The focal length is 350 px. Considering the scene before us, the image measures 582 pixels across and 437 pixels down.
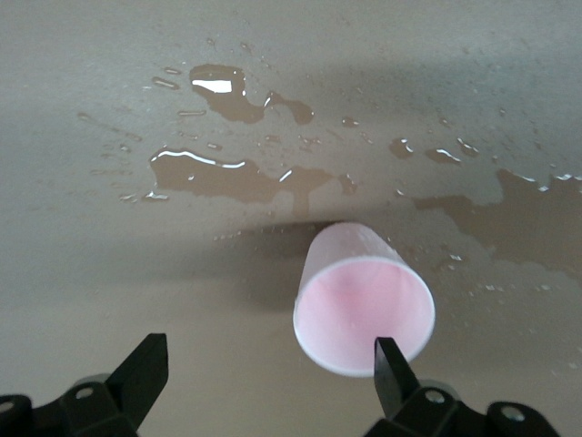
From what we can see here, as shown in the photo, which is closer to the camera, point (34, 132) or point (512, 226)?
point (34, 132)

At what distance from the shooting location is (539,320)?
0.29m

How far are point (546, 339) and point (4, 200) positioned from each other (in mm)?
447

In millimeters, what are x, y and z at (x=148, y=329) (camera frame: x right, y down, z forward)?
(-122, 90, 295)

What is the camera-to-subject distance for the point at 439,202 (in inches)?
10.18

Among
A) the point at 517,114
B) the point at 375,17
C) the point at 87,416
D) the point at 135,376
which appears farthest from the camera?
the point at 517,114

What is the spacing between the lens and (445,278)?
11.03 inches

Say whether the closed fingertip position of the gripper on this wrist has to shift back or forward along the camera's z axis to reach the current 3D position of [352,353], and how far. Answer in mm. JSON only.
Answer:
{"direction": "forward", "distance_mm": 55}

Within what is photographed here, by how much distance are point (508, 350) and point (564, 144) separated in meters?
0.18

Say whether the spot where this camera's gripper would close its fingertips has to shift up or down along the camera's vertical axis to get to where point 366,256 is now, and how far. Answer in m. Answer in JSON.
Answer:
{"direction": "up", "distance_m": 0.044}

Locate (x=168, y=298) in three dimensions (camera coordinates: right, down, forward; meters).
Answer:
(-0.101, 0.061, 0.284)

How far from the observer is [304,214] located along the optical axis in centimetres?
26.1

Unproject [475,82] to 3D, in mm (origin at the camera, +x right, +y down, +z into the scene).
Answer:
(119, -92, 230)

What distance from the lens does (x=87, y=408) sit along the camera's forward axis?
100mm

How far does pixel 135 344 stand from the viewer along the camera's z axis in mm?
300

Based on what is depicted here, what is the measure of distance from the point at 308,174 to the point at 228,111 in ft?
0.23

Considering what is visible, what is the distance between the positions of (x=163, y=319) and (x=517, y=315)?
29.6cm

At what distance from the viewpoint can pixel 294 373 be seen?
31.2 cm

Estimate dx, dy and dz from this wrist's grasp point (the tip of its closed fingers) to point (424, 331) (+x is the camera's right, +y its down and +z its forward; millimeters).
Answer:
(85, 1, 38)

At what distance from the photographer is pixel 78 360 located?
305 mm

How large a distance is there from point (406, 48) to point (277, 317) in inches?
8.58

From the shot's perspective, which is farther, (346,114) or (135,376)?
(346,114)

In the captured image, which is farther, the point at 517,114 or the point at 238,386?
the point at 238,386

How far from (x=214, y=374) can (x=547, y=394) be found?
0.31 meters

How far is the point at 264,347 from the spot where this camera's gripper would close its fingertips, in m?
0.14

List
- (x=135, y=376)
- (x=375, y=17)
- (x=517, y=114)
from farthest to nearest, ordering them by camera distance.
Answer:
(x=517, y=114) > (x=375, y=17) > (x=135, y=376)

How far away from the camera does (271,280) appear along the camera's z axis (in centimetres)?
28.0
